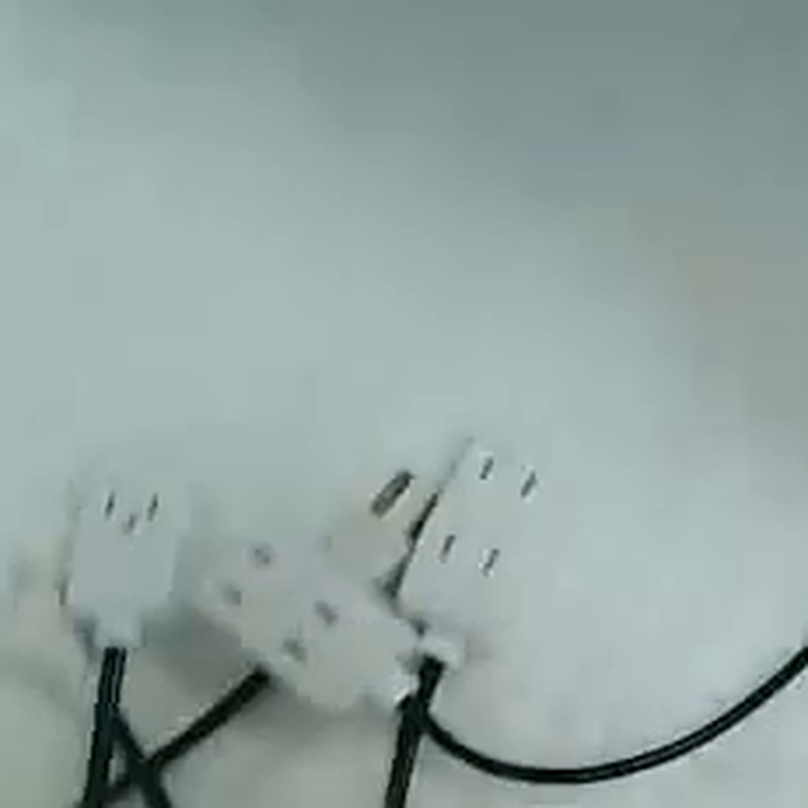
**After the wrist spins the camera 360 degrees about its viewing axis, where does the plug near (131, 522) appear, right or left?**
left

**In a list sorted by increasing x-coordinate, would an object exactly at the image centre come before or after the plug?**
after

